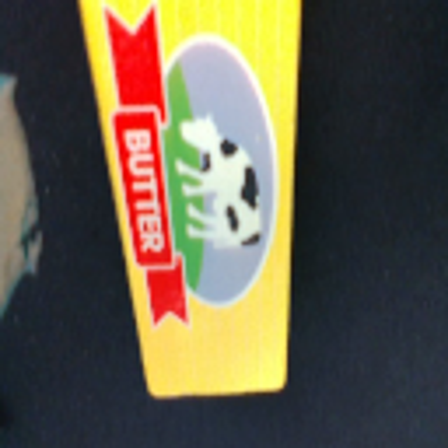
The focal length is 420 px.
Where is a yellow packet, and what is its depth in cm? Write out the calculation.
Location: (197, 99)
Edge pixels: (117, 199), (292, 199)
Span in pixels = 292 - 117 = 175 px
Physical span ~ 3.0 cm
Depth = focal length * physical span / span in pixels = 420 * 3.0 / 175 = 7.2 cm
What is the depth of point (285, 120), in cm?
6.8
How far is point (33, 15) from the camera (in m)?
0.072
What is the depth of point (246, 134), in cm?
6.8
